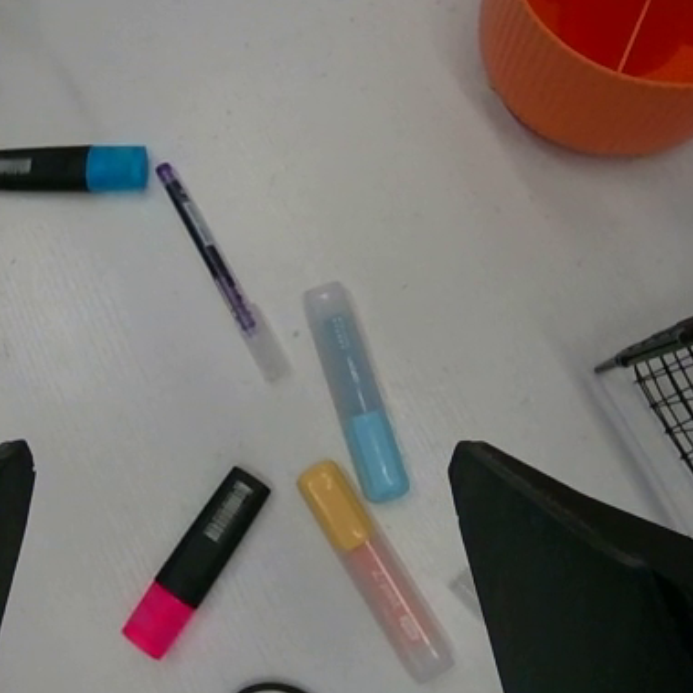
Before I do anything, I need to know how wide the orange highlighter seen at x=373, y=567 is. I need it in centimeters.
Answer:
2.5 centimeters
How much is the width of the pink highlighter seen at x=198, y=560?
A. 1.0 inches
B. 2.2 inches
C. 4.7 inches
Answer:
A.
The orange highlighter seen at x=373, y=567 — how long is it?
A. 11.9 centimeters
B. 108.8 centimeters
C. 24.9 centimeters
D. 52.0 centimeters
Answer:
A.
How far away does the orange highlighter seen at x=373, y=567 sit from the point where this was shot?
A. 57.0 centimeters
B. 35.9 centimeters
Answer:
B.
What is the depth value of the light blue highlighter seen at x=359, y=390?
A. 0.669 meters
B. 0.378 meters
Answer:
B.
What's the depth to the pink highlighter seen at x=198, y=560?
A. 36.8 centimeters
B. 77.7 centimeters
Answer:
A.
